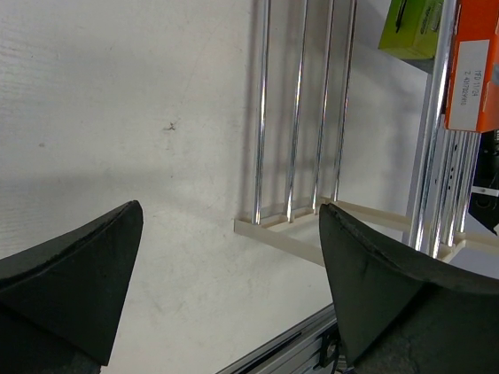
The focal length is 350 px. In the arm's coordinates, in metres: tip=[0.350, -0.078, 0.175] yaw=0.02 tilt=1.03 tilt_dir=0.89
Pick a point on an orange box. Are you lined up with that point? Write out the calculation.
Orange box: pixel (490, 65)
Spot straight below the gripper: (80, 165)
Gap right in the image ~ 0.177 m
Gap up in the image ~ 0.072 m
Image right, in the arm's axes = (cos(yaw), sin(yaw)) = (cos(0.02), sin(0.02)) = (1.000, 0.020)
Image up, in the arm's axes = (-sin(yaw), cos(yaw)) = (-0.020, 1.000)
Move = gap right * image right + gap up * image up = 0.177 * (1.000, 0.020) + 0.072 * (-0.020, 1.000) = (0.176, 0.076) m
Goal = tip + move = (0.350, -0.078) + (0.176, 0.076) = (0.526, -0.002) m
Length of the move = sqrt(0.176**2 + 0.076**2) = 0.192 m
Lined up (within 0.02 m)? 0.192 >= 0.02, so no
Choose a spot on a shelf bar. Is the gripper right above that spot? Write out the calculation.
Shelf bar: pixel (261, 109)
Spot straight below the gripper: (80, 165)
Gap right in the image ~ 0.188 m
Gap up in the image ~ 0.041 m
Image right, in the arm's axes = (cos(yaw), sin(yaw)) = (cos(0.02), sin(0.02)) = (1.000, 0.020)
Image up, in the arm's axes = (-sin(yaw), cos(yaw)) = (-0.020, 1.000)
Move = gap right * image right + gap up * image up = 0.188 * (1.000, 0.020) + 0.041 * (-0.020, 1.000) = (0.187, 0.045) m
Goal = tip + move = (0.350, -0.078) + (0.187, 0.045) = (0.537, -0.033) m
Length of the move = sqrt(0.187**2 + 0.045**2) = 0.192 m
Lined up (within 0.02 m)? 0.192 >= 0.02, so no
